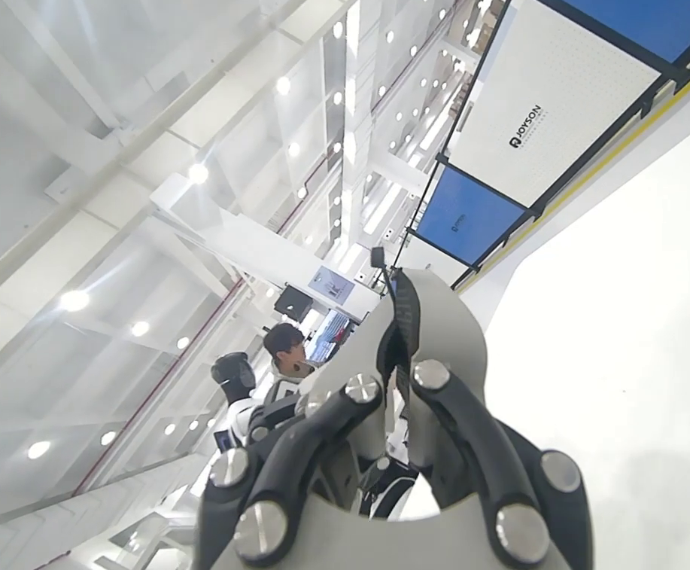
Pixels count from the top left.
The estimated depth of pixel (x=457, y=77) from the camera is 561 cm.
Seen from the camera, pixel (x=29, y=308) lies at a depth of 312 cm.
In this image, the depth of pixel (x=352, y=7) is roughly 418 cm.
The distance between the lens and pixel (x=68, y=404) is 462 cm.
